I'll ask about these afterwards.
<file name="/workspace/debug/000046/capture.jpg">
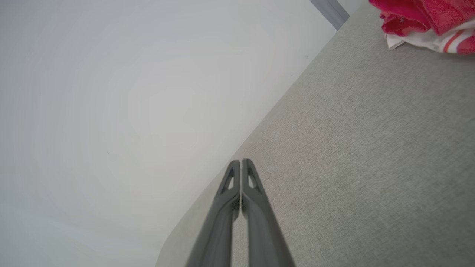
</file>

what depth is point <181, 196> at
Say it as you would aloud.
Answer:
Twenty-nine inches
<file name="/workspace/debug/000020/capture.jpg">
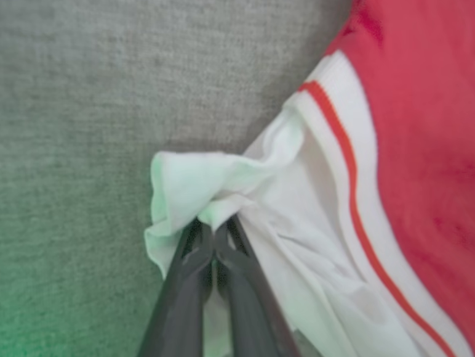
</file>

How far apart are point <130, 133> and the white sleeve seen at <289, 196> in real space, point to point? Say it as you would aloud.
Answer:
Two inches
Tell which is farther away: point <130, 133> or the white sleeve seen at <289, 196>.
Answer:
The white sleeve seen at <289, 196>
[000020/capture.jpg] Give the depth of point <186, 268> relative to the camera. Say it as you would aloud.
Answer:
Three inches
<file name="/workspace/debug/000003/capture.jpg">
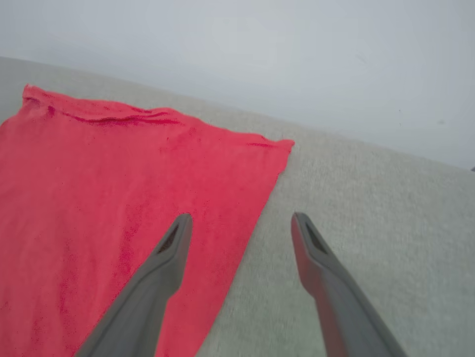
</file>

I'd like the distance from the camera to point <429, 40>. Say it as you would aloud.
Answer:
Twelve inches
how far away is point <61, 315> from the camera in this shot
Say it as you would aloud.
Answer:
Seven inches
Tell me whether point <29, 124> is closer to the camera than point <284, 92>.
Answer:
Yep
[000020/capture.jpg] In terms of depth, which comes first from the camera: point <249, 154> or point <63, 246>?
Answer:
Point <63, 246>
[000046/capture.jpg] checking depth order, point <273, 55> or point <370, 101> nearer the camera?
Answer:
Point <370, 101>
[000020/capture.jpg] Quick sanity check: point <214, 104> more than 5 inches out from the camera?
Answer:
Nope
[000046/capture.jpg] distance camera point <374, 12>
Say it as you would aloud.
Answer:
Eleven inches
